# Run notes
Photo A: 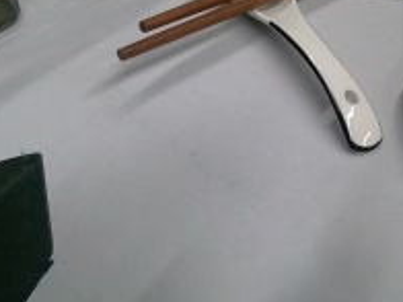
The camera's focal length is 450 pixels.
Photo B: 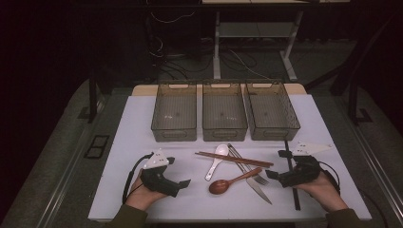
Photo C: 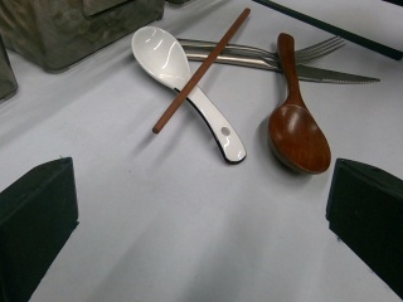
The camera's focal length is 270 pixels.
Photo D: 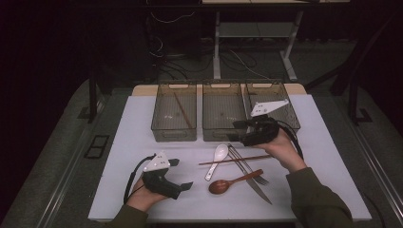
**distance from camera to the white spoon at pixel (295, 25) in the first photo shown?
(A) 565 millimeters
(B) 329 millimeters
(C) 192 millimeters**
C

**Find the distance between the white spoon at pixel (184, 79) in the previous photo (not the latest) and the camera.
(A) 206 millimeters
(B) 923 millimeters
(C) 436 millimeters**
A

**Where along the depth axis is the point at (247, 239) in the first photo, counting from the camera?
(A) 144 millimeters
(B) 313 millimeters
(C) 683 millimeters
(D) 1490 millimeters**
A

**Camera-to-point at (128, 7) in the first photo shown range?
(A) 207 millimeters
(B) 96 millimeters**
A

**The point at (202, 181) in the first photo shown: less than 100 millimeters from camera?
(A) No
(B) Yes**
A

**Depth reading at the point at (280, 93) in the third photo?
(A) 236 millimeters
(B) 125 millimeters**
A

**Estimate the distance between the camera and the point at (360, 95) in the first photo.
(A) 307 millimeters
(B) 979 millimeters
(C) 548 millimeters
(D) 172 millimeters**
D

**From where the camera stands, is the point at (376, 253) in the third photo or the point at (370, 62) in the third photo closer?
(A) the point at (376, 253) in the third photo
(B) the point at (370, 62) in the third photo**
A

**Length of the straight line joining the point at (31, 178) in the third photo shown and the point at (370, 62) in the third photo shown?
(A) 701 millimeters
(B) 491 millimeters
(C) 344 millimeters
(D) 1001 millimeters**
C

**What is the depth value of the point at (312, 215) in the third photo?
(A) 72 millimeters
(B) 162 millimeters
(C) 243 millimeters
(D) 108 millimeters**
B

